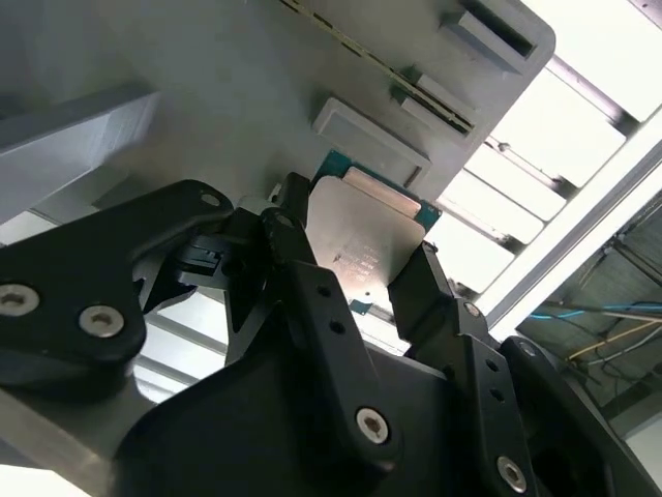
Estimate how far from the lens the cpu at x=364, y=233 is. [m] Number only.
0.139
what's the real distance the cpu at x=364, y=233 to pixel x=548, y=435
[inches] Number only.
3.0
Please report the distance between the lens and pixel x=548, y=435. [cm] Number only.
9.3
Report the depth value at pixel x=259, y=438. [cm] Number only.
6.2
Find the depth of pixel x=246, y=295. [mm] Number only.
105
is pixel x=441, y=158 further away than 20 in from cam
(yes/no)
No
